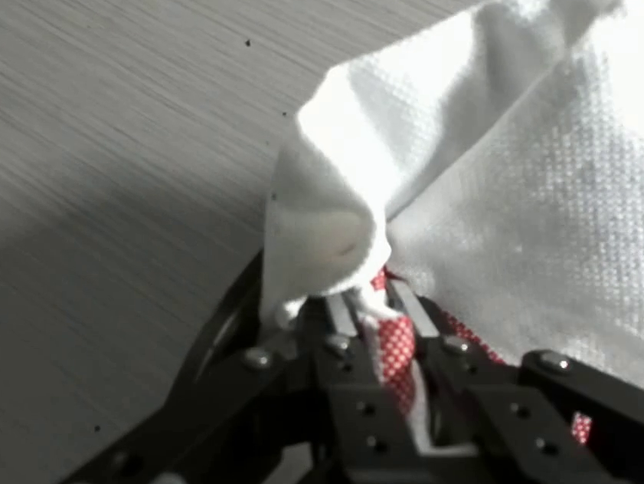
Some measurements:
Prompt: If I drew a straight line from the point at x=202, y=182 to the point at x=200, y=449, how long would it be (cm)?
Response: roughly 14.0 cm

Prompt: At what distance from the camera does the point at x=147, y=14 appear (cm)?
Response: roughly 22.5 cm

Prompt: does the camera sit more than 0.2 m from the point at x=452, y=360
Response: nope

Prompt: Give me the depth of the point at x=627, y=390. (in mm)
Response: roughly 118 mm

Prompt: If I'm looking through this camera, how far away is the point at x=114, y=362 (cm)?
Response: roughly 22.2 cm

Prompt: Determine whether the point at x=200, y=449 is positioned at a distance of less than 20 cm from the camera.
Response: yep

